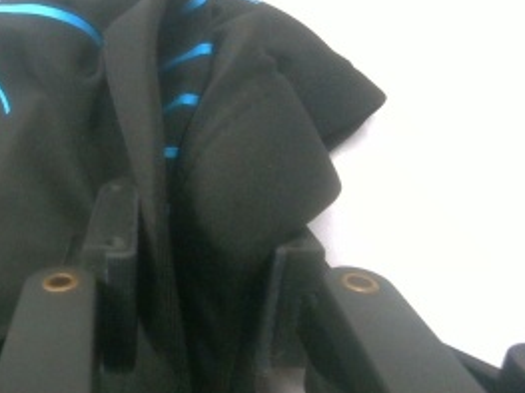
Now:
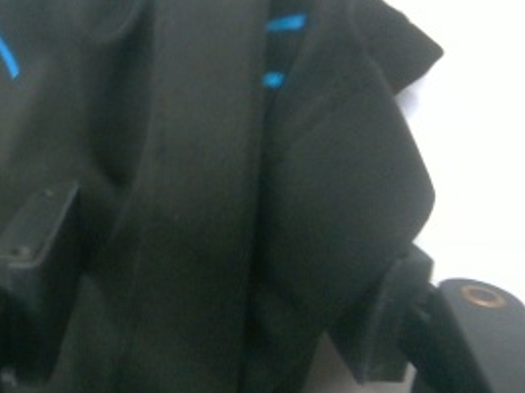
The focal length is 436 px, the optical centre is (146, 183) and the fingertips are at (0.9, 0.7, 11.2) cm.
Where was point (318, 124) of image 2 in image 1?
[224, 131]
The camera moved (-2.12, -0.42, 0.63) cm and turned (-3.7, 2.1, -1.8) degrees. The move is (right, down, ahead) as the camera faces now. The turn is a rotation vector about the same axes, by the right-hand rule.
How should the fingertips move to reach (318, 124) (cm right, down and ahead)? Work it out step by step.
In image 1: (224, 131)
Lens distortion: small
Without the rotation = (224, 131) rotated by (3.7, -2.1, 1.8) degrees = (210, 105)
Disparity in x = 210 − 318 = -108 px
Pixels from centre = 210 − 146 = 64 px
Depth = (focal length × move right − pixels from centre × move ahead) ÷ disparity = (436 × (-2.12) − 64 × 0.63) ÷ (-108) = (-924.32 − 40.32) ÷ (-108) = -964.64 ÷ (-108) = 8.9 cm
Right of the camera = (x − centre x) × depth ÷ focal length = (318 − 146) × 8.9 ÷ 436 = 3.5 cm
Down from the camera = (y − centre y) × depth ÷ focal length = (124 − 183) × 8.9 ÷ 436 = -1.2 cm
From the fingertips = (right, down, depth) − fingertips = (3.5, -1.2, 8.9) − (0.9, 0.7, 11.2) = (2.6, -1.9, -2.3) cm
Would closing now pinch that exact spot? no
